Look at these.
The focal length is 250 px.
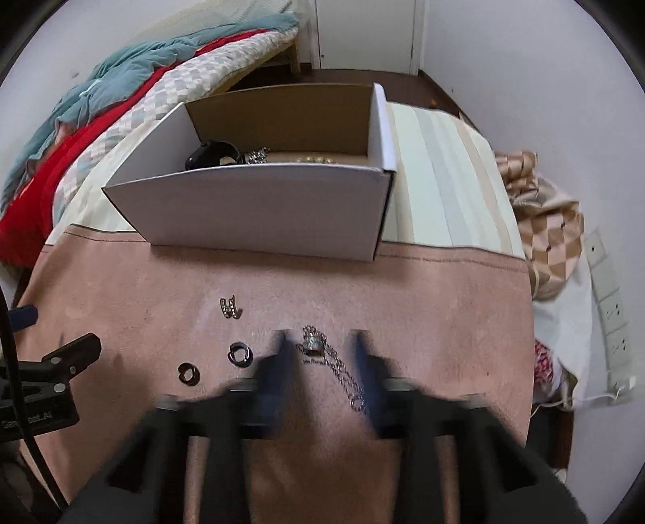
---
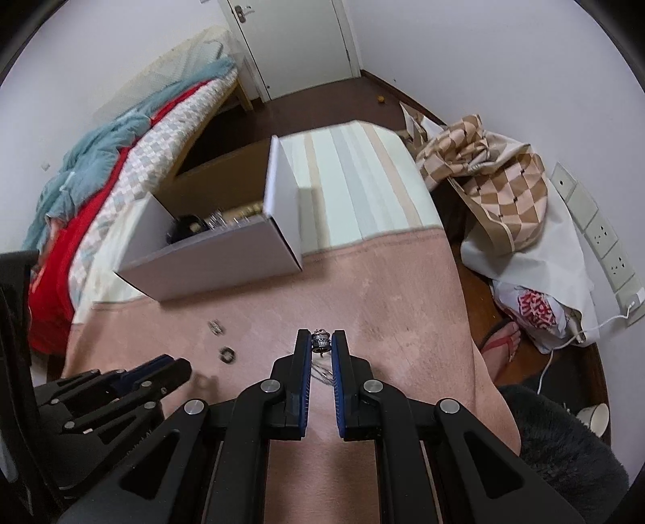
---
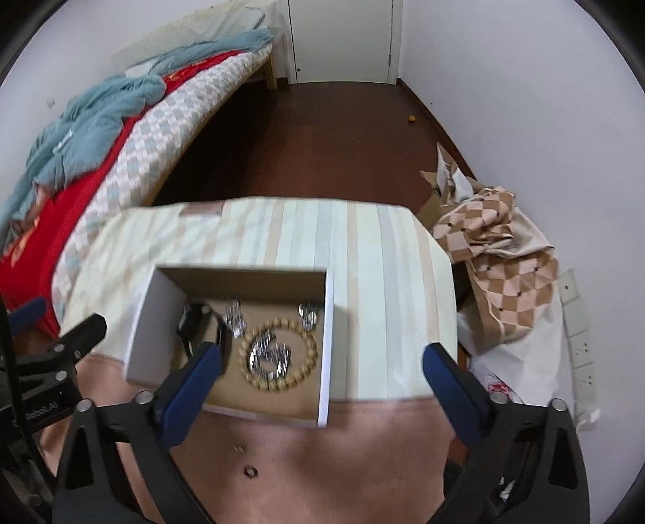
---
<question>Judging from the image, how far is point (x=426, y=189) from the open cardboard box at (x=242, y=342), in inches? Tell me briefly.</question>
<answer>My estimate is 39.8 inches.</answer>
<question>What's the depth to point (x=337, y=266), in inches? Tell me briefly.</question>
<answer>Point (x=337, y=266) sits about 10.8 inches away.</answer>
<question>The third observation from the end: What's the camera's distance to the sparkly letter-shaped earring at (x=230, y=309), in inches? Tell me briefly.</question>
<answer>Depth: 5.5 inches.</answer>
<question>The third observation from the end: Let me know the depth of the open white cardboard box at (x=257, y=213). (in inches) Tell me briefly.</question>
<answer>4.8 inches from the camera.</answer>
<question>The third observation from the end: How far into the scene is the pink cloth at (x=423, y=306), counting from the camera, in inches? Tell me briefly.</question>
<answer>The pink cloth at (x=423, y=306) sits about 5.3 inches away.</answer>
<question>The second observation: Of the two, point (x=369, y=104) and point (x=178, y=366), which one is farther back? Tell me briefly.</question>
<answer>It would be point (x=369, y=104).</answer>
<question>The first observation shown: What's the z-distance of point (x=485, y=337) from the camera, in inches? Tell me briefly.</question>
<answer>Estimated at 4.8 inches.</answer>
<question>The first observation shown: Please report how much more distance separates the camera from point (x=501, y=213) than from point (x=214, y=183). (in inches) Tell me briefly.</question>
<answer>2.4 inches farther.</answer>
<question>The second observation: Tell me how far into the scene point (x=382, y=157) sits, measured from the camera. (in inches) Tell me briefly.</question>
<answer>Its depth is about 10.2 inches.</answer>
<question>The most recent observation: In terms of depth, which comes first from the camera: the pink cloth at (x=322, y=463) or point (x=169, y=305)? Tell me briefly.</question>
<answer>I'd say the pink cloth at (x=322, y=463).</answer>
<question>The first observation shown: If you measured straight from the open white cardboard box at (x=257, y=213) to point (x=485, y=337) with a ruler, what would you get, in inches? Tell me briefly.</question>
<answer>approx 5.9 inches</answer>
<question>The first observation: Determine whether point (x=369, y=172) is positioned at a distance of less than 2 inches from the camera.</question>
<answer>No.</answer>
